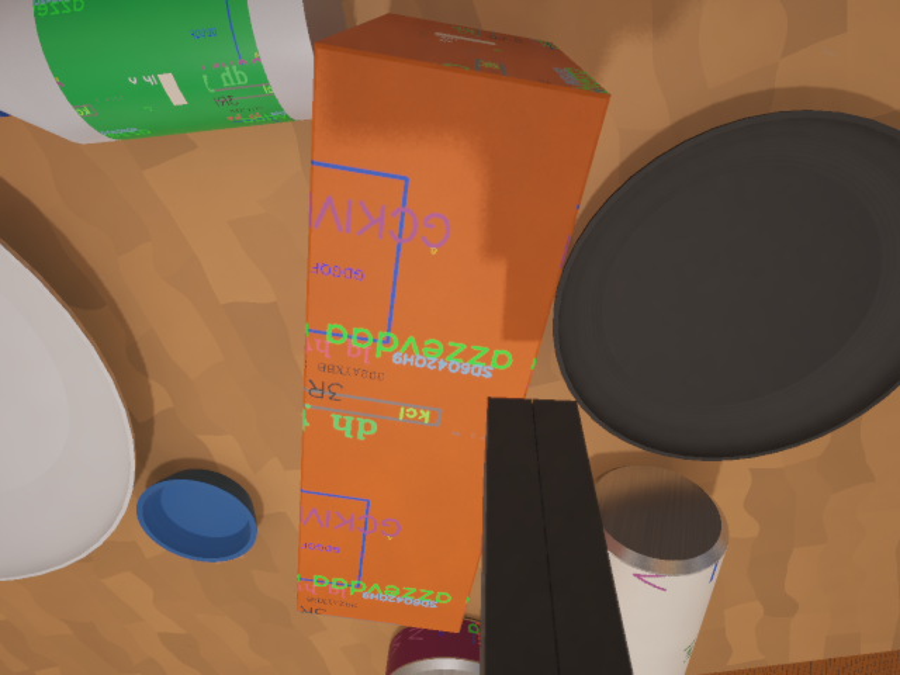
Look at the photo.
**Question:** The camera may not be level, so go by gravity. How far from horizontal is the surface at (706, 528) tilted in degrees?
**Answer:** 90°

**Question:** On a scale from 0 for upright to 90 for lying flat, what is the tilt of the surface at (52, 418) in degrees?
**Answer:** 90°

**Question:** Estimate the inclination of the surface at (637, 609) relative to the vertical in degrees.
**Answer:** 71°

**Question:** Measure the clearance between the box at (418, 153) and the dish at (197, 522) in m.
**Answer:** 0.080 m

